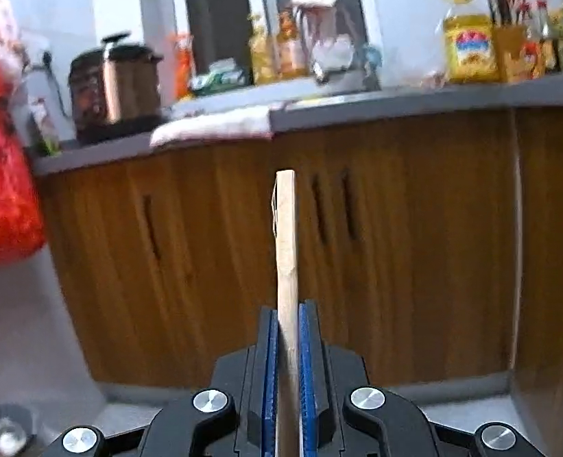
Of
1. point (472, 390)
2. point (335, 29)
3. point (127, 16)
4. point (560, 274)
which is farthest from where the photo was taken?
point (127, 16)

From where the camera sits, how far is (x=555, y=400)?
2.048 feet

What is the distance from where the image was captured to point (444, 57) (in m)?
1.19

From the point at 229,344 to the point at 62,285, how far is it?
522mm

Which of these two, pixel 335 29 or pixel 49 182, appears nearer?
pixel 49 182

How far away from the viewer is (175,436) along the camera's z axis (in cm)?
6.9

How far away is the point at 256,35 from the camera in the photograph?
1.39 metres

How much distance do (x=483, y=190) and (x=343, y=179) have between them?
30.1 centimetres

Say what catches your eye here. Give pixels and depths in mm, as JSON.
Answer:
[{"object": "wooden chopstick", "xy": [286, 241], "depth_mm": 139}]

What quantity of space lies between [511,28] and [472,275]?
0.73 m

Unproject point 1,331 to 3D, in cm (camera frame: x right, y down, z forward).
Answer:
(-68.9, 25.9, 85.1)

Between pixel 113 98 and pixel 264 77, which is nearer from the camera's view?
pixel 113 98

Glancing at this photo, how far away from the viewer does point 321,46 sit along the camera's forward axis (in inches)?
44.39

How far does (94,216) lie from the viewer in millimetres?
1011

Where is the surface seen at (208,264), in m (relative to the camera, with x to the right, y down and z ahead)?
(-0.172, 0.084, 0.982)

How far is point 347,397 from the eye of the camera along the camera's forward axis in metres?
0.08

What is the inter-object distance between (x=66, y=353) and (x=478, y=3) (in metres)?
1.63

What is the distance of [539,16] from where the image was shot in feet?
2.84
